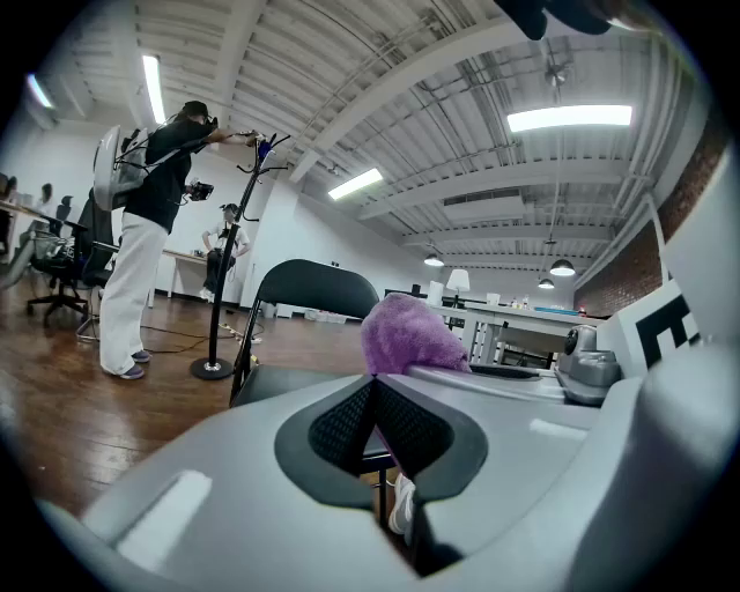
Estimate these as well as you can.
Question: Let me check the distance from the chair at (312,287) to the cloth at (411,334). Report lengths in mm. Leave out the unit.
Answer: 525

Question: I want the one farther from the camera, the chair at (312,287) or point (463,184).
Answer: point (463,184)

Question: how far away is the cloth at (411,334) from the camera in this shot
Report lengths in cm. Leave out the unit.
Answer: 12.8

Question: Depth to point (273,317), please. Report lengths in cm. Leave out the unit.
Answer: 288.7

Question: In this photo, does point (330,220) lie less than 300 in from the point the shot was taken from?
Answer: yes

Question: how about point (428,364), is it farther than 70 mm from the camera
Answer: yes

